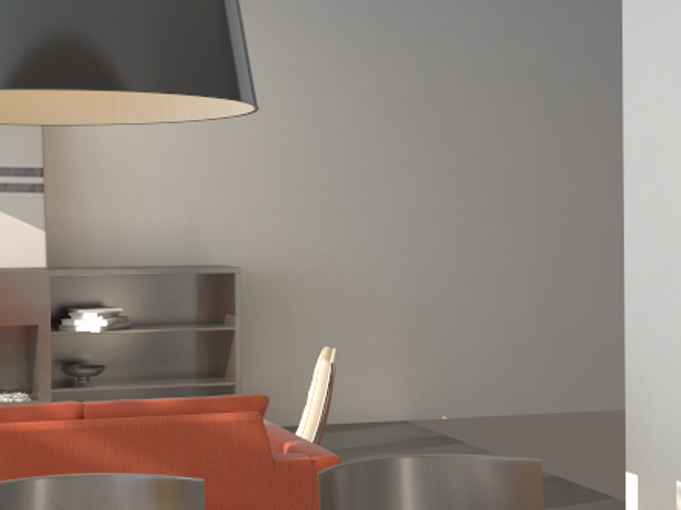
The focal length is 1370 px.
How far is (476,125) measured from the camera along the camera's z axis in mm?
10210

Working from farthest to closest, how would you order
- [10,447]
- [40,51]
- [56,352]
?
[56,352]
[10,447]
[40,51]

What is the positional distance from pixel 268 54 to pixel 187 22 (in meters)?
8.11

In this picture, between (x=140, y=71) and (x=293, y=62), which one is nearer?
(x=140, y=71)

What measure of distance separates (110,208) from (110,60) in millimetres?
7862

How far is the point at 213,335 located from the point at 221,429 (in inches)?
190

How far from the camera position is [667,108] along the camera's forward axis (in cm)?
628

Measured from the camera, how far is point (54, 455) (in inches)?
175

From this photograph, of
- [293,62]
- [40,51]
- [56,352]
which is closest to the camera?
[40,51]

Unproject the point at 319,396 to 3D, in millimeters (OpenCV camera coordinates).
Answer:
(-96, 638, 6177)

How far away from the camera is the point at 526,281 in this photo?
10.4 metres

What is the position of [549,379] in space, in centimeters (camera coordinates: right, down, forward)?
(157, 94, 1044)

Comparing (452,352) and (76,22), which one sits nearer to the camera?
(76,22)

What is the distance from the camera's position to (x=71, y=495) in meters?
2.61

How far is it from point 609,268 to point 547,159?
98 cm

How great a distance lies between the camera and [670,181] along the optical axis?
20.6 ft

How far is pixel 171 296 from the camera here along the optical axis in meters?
9.33

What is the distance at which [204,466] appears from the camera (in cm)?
463

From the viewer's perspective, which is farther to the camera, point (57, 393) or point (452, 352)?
point (452, 352)

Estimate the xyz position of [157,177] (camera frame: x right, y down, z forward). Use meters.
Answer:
(-1.27, -0.54, 9.43)

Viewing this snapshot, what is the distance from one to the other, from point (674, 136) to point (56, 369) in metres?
4.62

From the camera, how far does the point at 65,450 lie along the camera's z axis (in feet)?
14.6

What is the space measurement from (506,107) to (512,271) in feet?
4.05
